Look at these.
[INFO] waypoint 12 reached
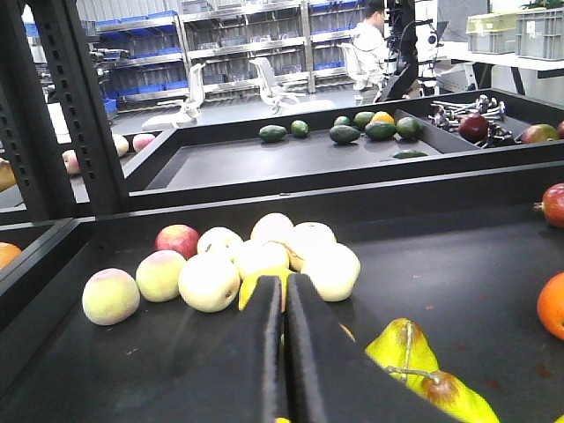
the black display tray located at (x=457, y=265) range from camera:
26.1 inches
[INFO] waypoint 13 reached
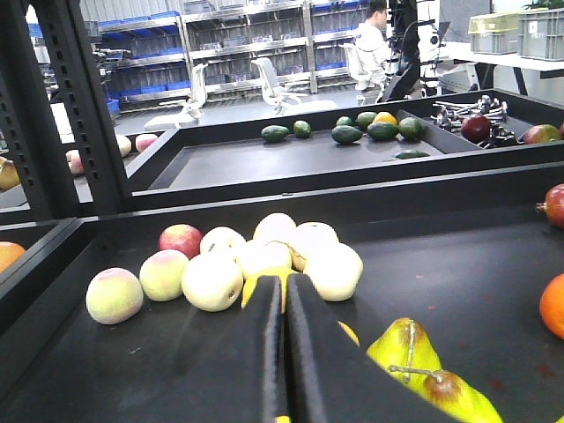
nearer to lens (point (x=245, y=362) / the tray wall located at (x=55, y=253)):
point (x=245, y=362)
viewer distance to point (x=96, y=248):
33.3 inches
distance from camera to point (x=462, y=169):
36.2 inches
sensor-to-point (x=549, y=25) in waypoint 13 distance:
81.4 inches
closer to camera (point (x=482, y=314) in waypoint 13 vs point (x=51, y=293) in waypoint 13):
point (x=482, y=314) in waypoint 13
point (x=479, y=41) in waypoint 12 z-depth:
109.6 inches
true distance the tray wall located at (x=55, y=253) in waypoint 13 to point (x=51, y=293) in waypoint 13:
3.8 inches
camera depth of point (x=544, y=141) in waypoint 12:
39.9 inches
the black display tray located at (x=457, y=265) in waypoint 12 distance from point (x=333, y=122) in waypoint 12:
40.1 inches
